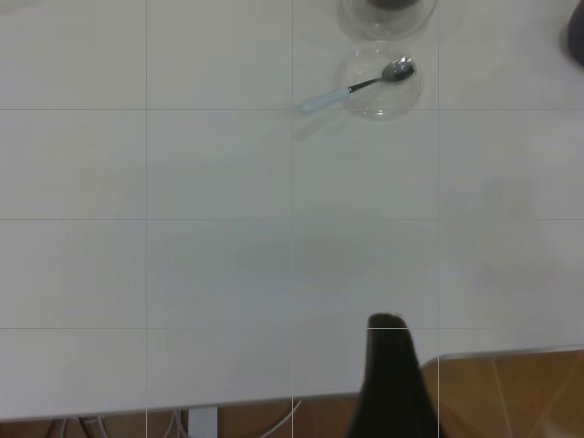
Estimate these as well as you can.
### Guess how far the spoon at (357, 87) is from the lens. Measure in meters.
0.576

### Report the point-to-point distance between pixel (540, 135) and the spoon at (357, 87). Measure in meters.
0.186

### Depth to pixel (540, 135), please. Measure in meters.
0.552

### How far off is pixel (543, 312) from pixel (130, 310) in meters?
0.351

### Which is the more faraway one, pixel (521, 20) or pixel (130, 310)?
pixel (521, 20)

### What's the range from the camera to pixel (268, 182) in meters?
0.533

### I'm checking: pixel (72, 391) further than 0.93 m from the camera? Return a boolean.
false

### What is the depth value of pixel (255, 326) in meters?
0.474

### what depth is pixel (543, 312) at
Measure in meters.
0.477

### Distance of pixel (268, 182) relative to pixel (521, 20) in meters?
0.337

